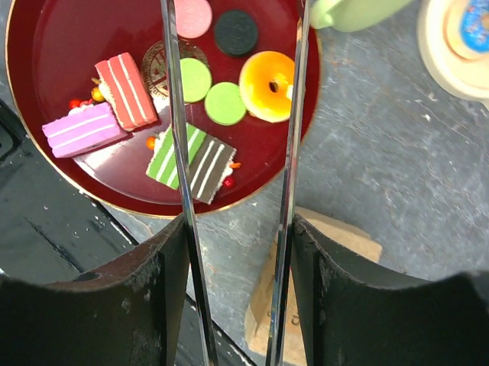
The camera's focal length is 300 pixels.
Prompt: Width across the black cookie near (237, 30), please. [cm]
Response: 4.5 centimetres

Prompt: how far apart the orange iced donut near (267, 72) and the pink macaron near (194, 13)
[cm]
Response: 9.9 centimetres

